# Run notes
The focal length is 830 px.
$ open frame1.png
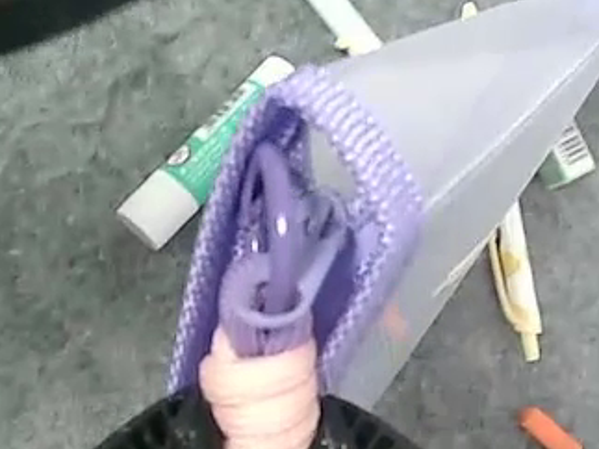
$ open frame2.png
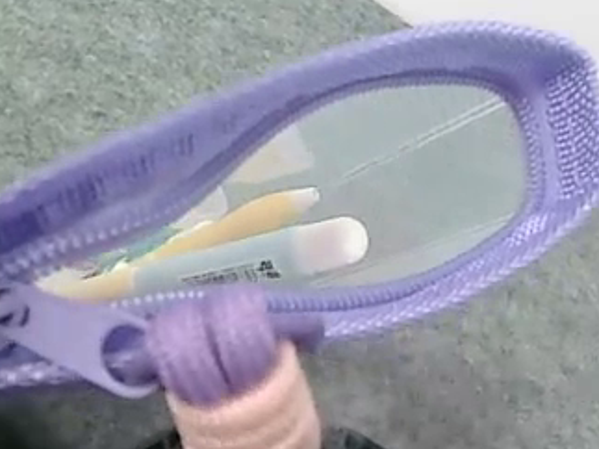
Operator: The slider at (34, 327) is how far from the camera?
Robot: 9.4 cm
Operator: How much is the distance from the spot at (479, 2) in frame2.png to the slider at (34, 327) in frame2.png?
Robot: 44.1 cm
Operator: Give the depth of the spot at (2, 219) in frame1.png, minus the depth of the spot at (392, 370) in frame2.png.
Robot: -6.1 cm
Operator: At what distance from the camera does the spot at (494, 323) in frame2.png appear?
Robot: 39.3 cm
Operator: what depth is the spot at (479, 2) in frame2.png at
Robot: 49.1 cm
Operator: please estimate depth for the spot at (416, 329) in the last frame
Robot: 37.2 cm
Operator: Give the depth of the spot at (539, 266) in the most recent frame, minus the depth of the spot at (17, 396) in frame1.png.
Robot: 14.5 cm
